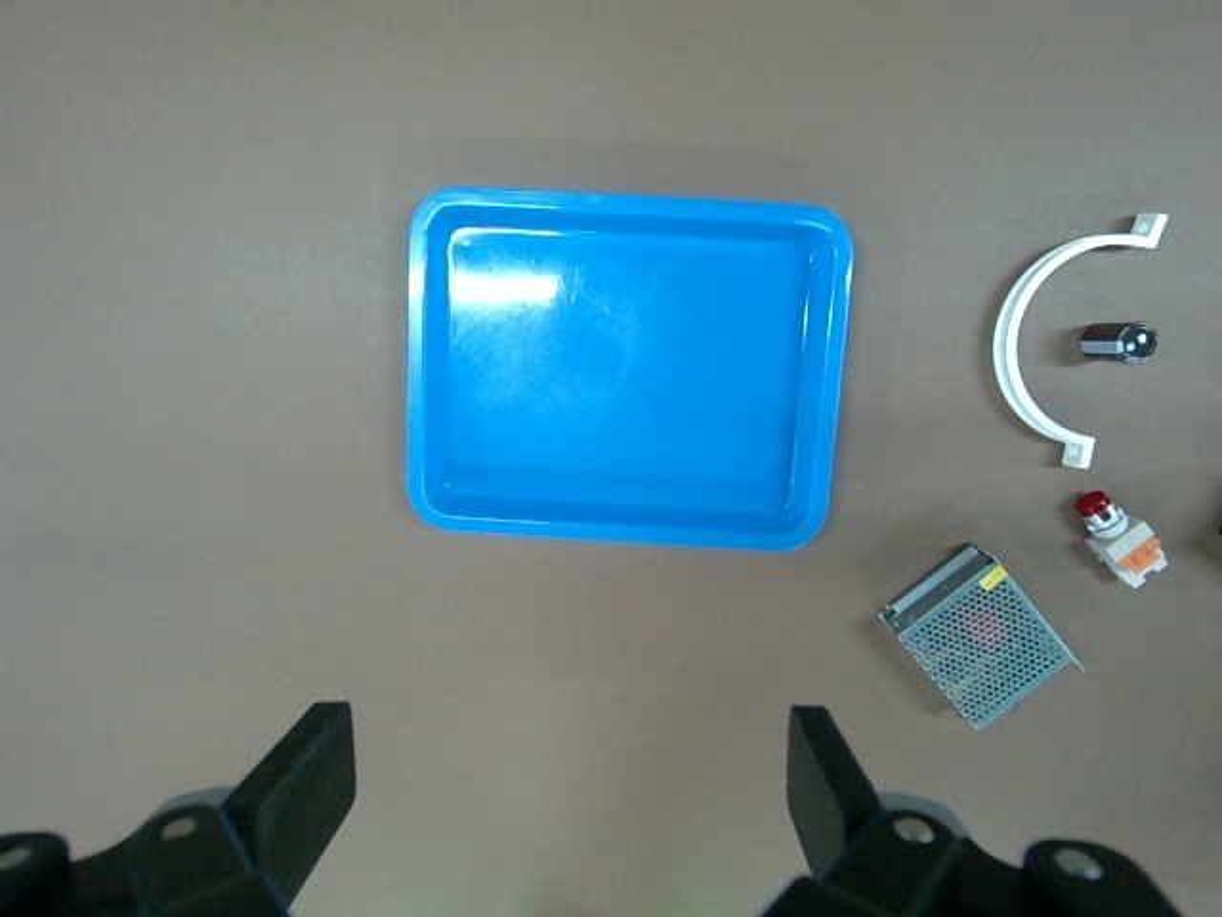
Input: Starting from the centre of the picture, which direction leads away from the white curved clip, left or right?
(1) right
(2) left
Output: (2) left
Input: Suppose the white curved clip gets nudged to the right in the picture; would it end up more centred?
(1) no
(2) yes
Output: (1) no
